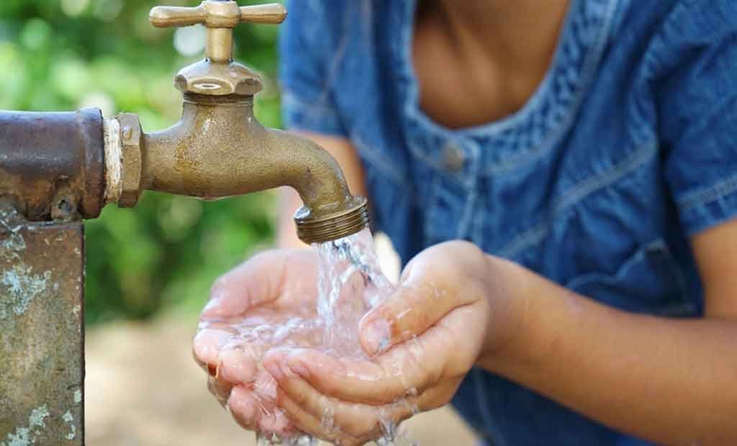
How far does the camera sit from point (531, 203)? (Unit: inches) 37.8
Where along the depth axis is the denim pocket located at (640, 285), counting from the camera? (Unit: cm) 93.1
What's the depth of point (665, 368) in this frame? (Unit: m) 0.833
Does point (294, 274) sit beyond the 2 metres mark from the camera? Nope
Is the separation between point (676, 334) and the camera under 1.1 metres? Yep
